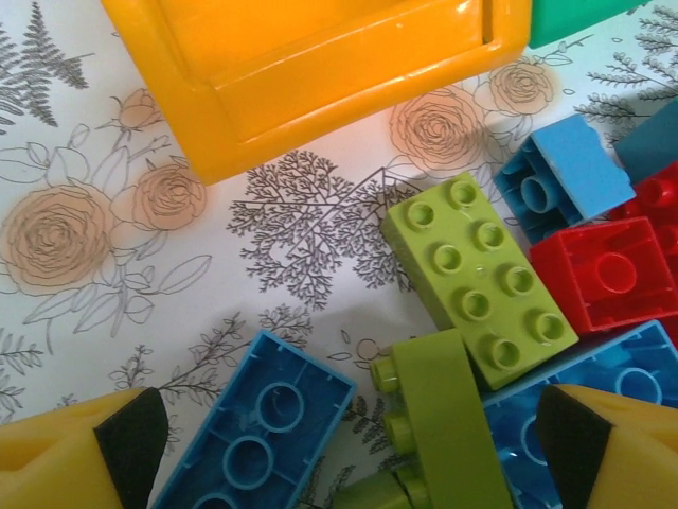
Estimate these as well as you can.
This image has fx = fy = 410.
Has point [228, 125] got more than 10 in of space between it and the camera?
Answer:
Nope.
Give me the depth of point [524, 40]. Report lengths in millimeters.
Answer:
About 138 mm.
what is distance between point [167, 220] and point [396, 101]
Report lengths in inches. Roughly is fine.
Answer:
About 4 in.
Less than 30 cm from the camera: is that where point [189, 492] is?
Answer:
Yep.
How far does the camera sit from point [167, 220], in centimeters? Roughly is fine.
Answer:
About 15 cm.
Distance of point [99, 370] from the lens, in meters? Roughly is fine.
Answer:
About 0.13 m.
